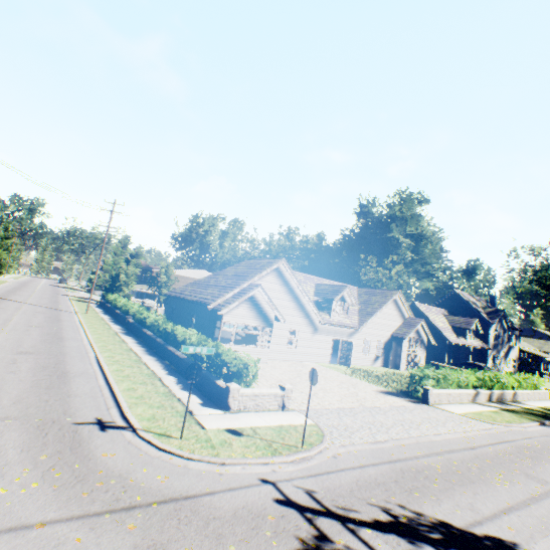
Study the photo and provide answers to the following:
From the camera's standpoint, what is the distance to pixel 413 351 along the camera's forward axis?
35711 mm

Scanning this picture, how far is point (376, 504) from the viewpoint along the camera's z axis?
784cm

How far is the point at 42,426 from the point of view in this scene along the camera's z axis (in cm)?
849

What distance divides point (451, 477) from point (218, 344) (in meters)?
10.8

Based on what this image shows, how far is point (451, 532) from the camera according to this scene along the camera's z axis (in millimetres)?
7257

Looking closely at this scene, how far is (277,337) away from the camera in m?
25.4

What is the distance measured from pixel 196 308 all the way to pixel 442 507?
1898 cm

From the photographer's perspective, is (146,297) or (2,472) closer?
(2,472)

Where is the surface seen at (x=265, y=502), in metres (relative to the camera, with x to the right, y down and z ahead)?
(-0.20, 4.79, 7.07)

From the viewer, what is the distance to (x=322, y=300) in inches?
1150

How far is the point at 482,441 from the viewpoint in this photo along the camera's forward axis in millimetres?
14039

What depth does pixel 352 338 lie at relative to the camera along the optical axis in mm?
30202

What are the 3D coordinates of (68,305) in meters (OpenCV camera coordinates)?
(-24.56, 3.61, 38.15)

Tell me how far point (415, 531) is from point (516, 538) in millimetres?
2447

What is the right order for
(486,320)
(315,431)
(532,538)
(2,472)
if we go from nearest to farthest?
(2,472)
(532,538)
(315,431)
(486,320)

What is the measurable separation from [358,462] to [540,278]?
196 ft

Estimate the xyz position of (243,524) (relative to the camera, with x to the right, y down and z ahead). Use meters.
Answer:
(-0.59, 4.65, 6.27)

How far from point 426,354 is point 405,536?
129 ft

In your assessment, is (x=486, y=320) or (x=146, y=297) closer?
(x=486, y=320)

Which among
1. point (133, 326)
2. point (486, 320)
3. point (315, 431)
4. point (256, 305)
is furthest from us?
point (486, 320)

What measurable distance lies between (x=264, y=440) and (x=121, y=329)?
67.0 feet

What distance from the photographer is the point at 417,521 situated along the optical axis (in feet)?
24.5

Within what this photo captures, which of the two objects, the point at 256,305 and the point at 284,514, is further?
the point at 256,305
